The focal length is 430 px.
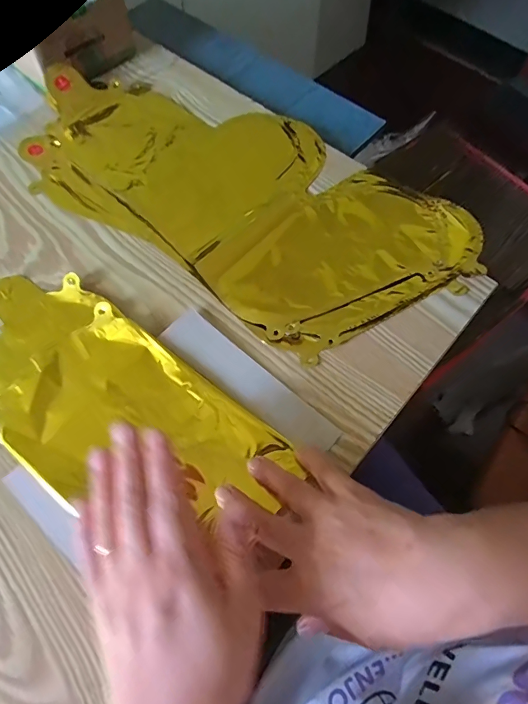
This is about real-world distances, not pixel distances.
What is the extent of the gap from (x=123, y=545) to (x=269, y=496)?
11.1 centimetres

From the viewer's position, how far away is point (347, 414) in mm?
337

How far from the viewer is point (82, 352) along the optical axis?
0.355 meters

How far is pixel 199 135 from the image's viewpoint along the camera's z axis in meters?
0.471

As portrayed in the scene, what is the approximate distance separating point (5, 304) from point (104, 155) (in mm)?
193

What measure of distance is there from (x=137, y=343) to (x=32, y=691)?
0.772 feet

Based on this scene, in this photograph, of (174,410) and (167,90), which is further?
(167,90)

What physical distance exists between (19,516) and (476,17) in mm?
2757

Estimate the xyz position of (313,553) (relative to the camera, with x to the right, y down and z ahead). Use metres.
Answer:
(0.029, 0.117, 0.249)

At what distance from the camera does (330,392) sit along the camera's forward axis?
0.346 meters

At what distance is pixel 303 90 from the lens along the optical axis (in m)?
0.553

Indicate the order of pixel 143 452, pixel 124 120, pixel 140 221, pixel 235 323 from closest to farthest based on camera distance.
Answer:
pixel 143 452, pixel 235 323, pixel 140 221, pixel 124 120

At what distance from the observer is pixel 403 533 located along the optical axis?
23.9 cm

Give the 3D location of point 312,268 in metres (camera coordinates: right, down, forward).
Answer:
(0.044, -0.077, 0.396)

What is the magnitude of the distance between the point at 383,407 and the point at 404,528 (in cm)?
11.4

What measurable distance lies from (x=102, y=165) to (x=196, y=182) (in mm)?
103

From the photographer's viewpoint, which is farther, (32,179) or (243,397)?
(32,179)

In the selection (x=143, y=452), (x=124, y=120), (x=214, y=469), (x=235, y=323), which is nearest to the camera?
(x=143, y=452)

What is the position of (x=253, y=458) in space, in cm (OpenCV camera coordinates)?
(-0.8, 7.9, 31.5)

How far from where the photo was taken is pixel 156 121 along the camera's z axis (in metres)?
0.479

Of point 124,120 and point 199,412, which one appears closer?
point 199,412

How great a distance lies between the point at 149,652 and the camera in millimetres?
198

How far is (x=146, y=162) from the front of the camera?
452 millimetres
